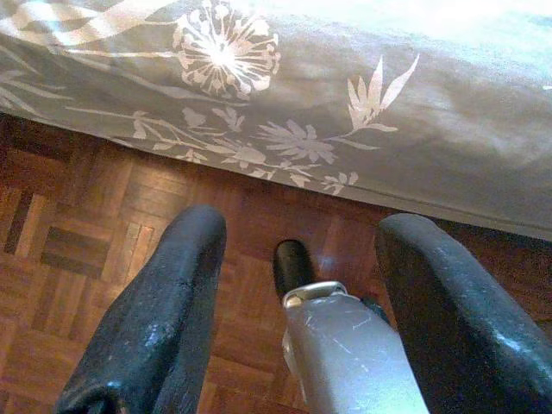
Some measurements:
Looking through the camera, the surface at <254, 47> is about 27.8 centimetres away.
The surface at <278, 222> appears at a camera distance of 69.1 centimetres.
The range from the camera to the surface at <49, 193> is 70.4 centimetres.
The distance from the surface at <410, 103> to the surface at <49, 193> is 70.7 centimetres.
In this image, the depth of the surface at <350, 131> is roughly 31.3 centimetres.
